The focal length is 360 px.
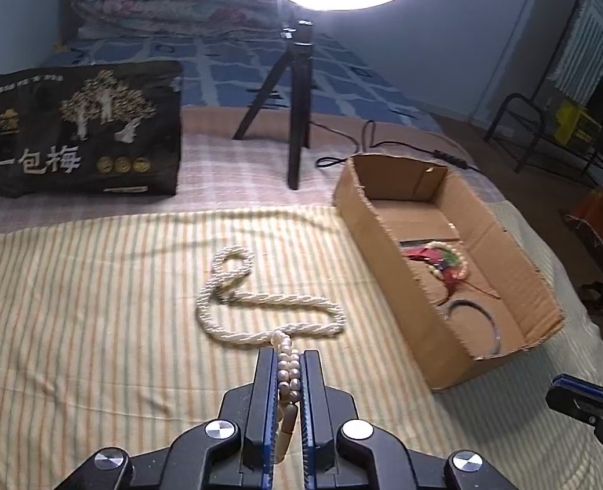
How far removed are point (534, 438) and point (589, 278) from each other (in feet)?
4.66

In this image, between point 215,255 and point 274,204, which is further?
point 274,204

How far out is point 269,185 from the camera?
0.43 m

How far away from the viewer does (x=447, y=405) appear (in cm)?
26.9

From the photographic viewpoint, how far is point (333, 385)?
25.9 centimetres

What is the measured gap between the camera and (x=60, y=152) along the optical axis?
11.83 inches

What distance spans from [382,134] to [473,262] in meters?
0.32

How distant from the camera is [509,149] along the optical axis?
1.89 m

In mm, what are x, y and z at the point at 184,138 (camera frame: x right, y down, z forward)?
(-161, -151, 465)

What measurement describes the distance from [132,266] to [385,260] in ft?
0.75

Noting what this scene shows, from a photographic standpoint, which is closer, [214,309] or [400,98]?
[214,309]

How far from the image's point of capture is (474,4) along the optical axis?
1506 millimetres

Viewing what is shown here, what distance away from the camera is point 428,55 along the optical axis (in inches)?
68.26

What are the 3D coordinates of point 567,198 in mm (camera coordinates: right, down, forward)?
(1678, -323, 1788)

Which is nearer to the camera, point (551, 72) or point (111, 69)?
point (111, 69)

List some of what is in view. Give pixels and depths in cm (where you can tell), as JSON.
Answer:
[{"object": "black printed bag", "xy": [79, 133], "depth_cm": 29.8}, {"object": "thin pearl necklace", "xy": [289, 376]}, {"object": "tripod", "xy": [300, 95], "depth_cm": 40.3}, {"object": "thick twisted pearl necklace", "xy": [268, 304]}]

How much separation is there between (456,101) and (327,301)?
2.17 m

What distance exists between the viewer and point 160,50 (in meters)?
0.79
